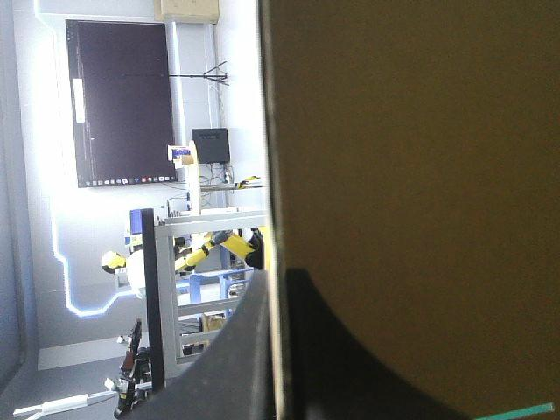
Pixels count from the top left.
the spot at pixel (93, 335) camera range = 4.82 m.
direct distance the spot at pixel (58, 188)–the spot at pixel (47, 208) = 0.24 m.
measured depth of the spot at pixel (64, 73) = 4.67 m.
